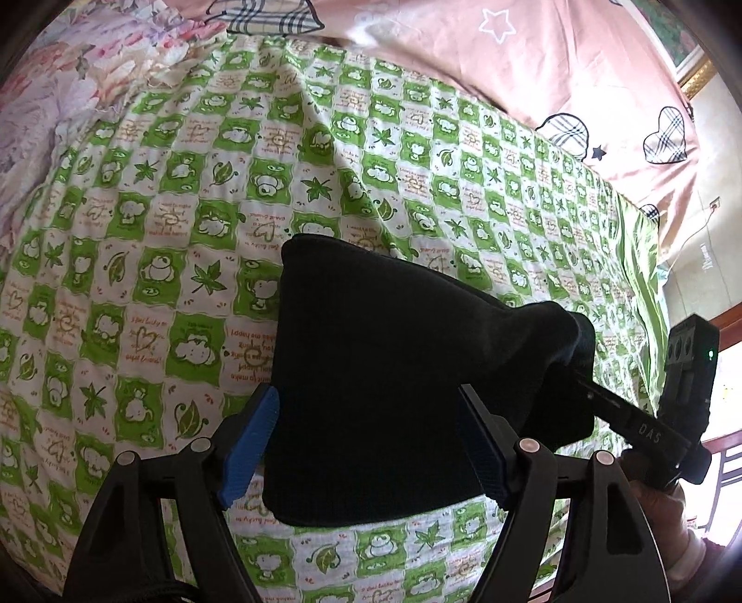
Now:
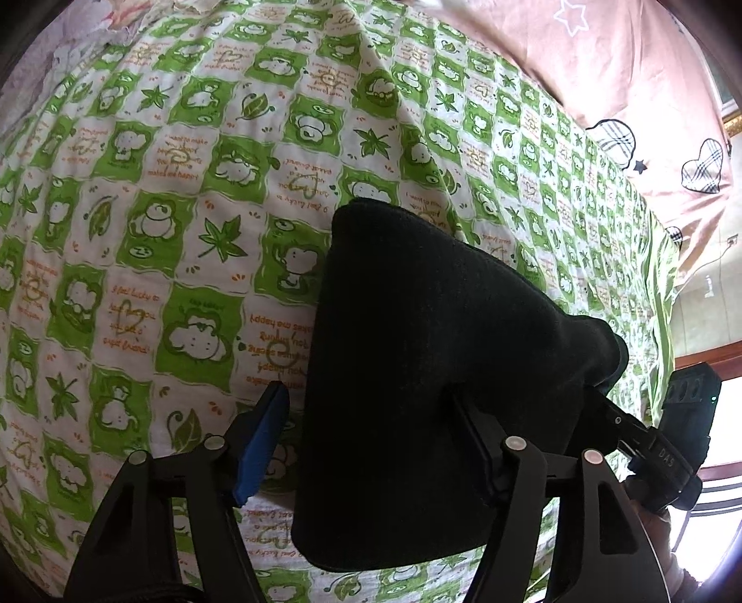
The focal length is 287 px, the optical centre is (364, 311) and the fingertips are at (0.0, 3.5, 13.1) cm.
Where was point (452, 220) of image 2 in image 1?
[386, 241]
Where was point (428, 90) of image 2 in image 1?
[365, 130]
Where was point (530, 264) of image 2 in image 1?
[471, 266]
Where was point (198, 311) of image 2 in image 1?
[194, 330]
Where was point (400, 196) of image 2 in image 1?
[342, 228]
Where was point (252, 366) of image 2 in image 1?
[234, 367]
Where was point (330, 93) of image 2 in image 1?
[280, 152]
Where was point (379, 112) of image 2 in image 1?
[321, 161]
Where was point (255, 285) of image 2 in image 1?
[234, 309]
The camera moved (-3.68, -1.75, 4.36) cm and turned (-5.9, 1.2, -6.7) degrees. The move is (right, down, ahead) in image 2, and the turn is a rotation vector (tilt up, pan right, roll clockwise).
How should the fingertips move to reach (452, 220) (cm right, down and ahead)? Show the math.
Same point in image 1: (386, 241)
Lens distortion: too large to triangulate
Estimated depth ≈ 17.5 cm
Right of the camera ≈ 5.8 cm
Down from the camera ≈ -6.0 cm
From the fingertips = (right, down, depth) − fingertips = (5.8, -6.0, 17.5) − (0.0, 3.5, 13.1) = (5.8, -9.5, 4.4) cm
Between the fingers? no
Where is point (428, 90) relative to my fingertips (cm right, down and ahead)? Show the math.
Same point in image 1: (365, 130)
Lens distortion: too large to triangulate
Estimated depth ≈ 19.4 cm
Right of the camera ≈ 5.6 cm
Down from the camera ≈ -19.7 cm
From the fingertips = (right, down, depth) − fingertips = (5.6, -19.7, 19.4) − (0.0, 3.5, 13.1) = (5.6, -23.2, 6.3) cm
Between the fingers? no
